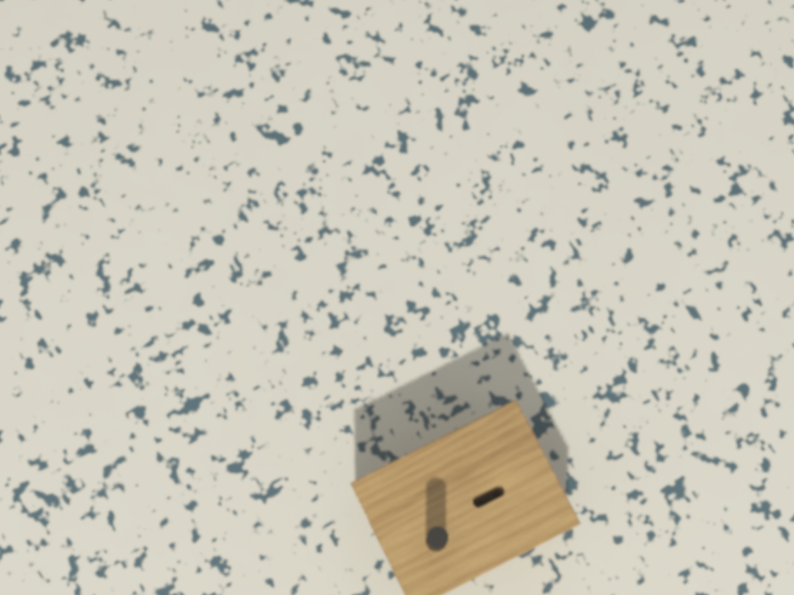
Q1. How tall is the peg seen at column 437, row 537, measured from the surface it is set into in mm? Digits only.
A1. 26

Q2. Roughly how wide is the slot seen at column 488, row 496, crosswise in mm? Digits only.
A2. 4

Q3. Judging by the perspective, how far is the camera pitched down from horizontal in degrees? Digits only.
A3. 77

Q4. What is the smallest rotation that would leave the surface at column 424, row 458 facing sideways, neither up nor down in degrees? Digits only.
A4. 90

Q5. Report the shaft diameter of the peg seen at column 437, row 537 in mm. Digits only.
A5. 7

